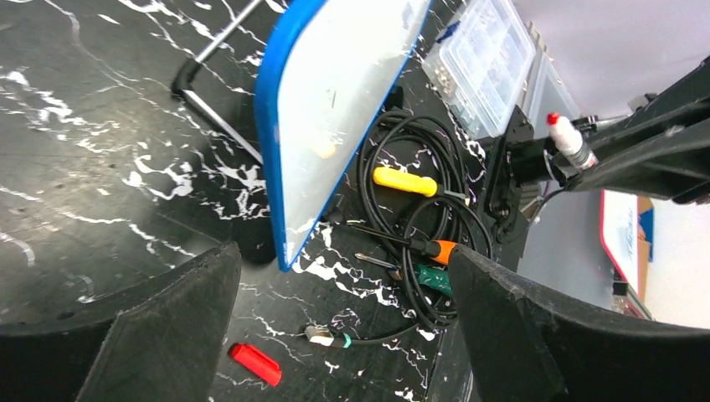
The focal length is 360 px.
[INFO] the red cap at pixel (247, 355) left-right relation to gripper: left
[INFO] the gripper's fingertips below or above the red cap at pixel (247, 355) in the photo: above
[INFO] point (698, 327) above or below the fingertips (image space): below
